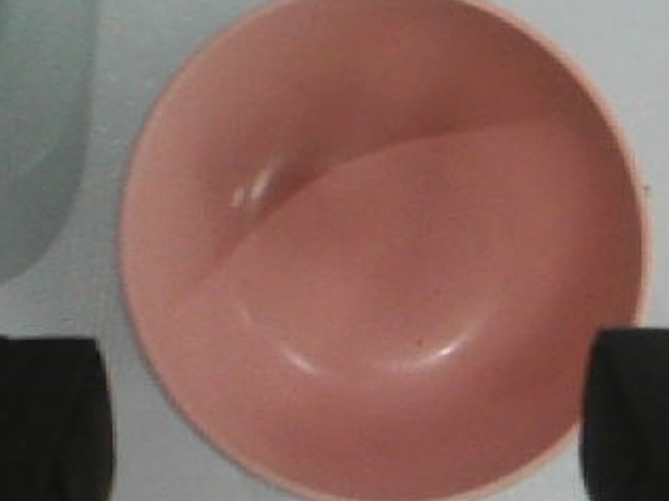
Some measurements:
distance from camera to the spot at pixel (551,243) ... 288 mm.
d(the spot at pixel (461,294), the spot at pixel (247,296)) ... 63 mm.
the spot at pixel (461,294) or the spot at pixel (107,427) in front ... The spot at pixel (107,427).
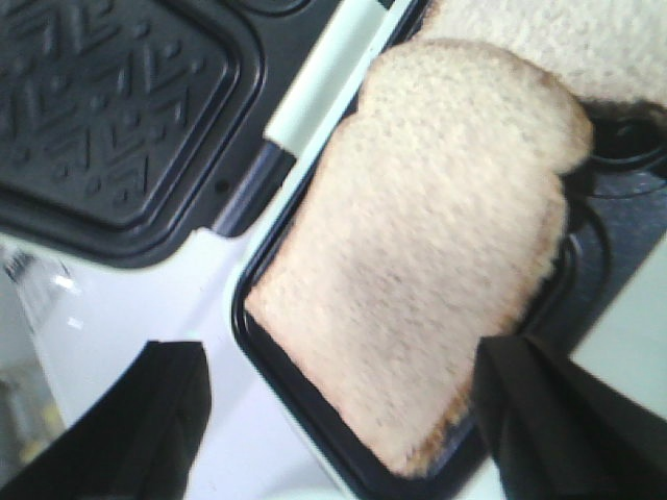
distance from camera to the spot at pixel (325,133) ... 236 mm.
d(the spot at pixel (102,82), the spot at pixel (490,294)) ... 161 mm.
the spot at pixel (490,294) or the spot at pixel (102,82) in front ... The spot at pixel (490,294).
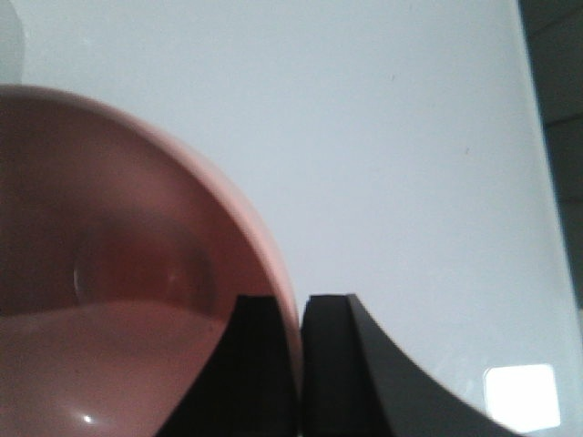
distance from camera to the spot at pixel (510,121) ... 463 mm.
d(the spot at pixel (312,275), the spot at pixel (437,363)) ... 132 mm.
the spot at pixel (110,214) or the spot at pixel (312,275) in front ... The spot at pixel (110,214).
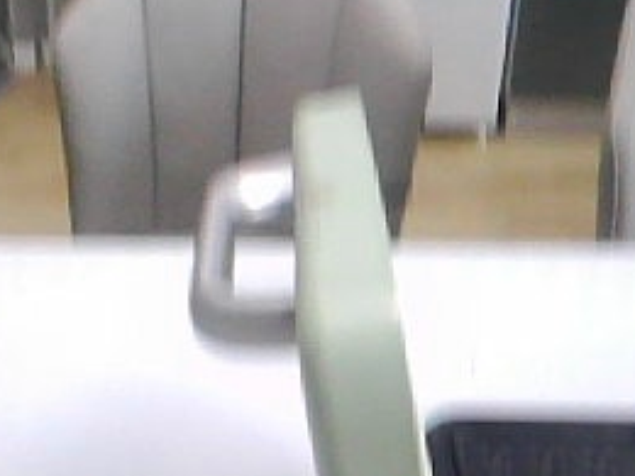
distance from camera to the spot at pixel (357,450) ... 343 mm.
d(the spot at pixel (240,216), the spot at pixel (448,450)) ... 204 mm.
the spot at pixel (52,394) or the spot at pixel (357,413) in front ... The spot at pixel (357,413).
